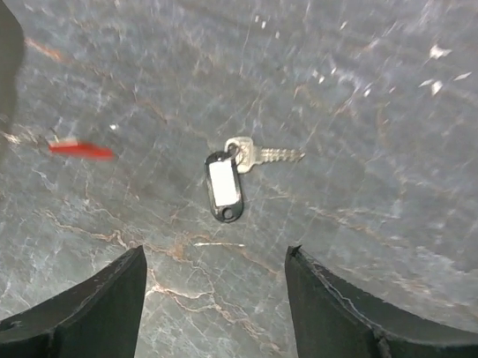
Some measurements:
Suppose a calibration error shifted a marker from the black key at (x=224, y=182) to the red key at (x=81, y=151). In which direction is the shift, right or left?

left

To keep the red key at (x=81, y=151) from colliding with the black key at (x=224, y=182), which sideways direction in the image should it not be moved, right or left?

right

